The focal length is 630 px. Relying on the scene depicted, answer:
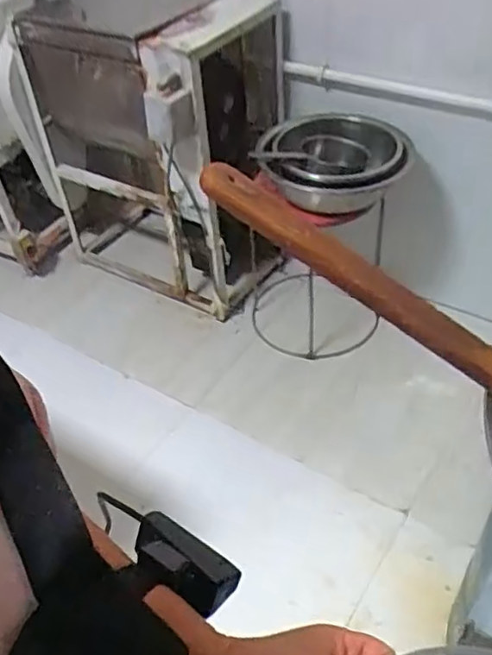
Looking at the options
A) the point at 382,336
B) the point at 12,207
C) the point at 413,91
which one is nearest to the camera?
the point at 413,91

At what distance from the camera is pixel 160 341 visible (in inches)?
82.36

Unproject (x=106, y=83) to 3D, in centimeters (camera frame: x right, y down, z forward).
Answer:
(-33.1, -57.7, 151.6)

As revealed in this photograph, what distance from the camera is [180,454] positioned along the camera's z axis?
1570mm

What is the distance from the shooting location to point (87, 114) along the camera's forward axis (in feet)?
5.377

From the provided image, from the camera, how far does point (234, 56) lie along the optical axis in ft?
5.293

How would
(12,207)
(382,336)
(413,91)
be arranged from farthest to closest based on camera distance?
1. (12,207)
2. (382,336)
3. (413,91)

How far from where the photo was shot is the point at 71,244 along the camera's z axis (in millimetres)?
2110

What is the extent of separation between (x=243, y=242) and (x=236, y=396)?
494mm

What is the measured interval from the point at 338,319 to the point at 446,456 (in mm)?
449

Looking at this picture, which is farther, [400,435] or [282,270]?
[282,270]

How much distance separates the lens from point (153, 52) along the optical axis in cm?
137.5

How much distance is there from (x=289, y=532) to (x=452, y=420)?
0.510m

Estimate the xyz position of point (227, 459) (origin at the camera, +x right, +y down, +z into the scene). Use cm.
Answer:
(-4.6, 32.7, 154.4)

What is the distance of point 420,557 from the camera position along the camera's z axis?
131.2cm

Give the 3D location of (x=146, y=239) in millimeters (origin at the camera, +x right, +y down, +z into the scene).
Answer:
(-342, -301, 2170)

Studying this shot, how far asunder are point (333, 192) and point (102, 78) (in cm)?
62.6

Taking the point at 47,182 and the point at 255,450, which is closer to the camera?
the point at 255,450

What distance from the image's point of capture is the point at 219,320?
189.9cm

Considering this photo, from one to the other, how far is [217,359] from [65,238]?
676mm

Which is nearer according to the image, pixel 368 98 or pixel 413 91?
pixel 413 91

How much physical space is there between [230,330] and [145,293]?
33.4cm

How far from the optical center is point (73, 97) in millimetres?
1635
